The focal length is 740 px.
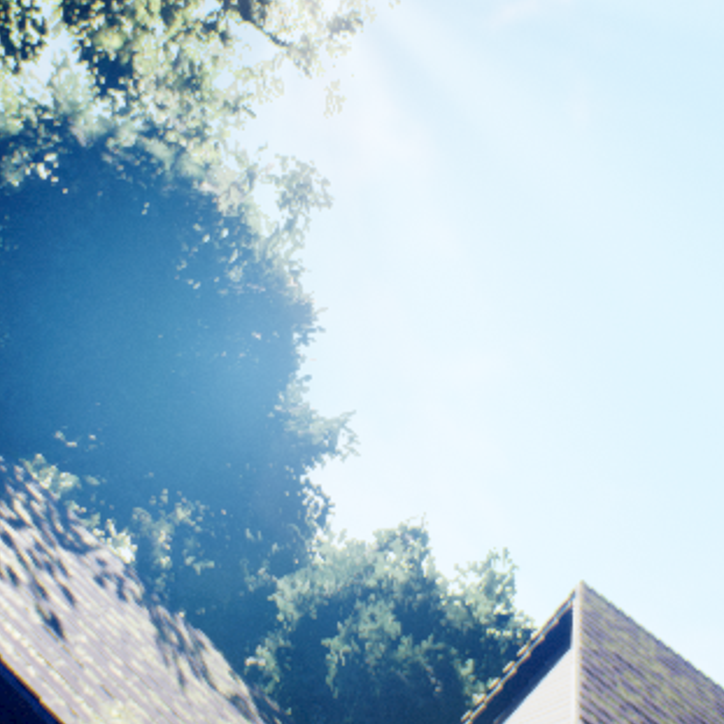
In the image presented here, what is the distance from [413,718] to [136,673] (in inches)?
1387

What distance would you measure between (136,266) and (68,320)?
163 inches

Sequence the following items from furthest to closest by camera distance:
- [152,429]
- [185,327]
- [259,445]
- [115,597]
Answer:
[259,445]
[152,429]
[185,327]
[115,597]

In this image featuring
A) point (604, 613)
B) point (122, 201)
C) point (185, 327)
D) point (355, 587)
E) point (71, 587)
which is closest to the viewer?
point (71, 587)

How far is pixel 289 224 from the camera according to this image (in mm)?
38091

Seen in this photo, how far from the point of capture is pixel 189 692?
1004cm

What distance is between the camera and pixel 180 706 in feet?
30.5

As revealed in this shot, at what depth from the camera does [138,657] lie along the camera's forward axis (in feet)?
32.0

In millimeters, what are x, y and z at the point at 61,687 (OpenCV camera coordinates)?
(-3036, 3275, 7269)

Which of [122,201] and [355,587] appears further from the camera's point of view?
[355,587]

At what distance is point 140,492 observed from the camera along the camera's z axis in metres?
45.5

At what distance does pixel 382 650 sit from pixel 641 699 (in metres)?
32.7

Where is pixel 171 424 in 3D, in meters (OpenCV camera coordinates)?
(-10.63, 3.50, 40.26)

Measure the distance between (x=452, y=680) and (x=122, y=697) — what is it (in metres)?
33.6

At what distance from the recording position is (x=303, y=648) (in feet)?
144

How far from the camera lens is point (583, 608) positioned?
13287mm

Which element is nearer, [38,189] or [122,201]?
[38,189]

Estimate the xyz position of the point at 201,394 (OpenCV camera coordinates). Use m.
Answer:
(-8.52, 1.75, 38.33)

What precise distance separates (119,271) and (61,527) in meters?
25.6

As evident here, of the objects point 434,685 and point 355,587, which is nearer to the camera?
point 434,685

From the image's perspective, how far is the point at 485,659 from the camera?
5019 cm

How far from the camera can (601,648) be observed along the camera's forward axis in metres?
11.8

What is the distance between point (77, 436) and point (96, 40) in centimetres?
2847
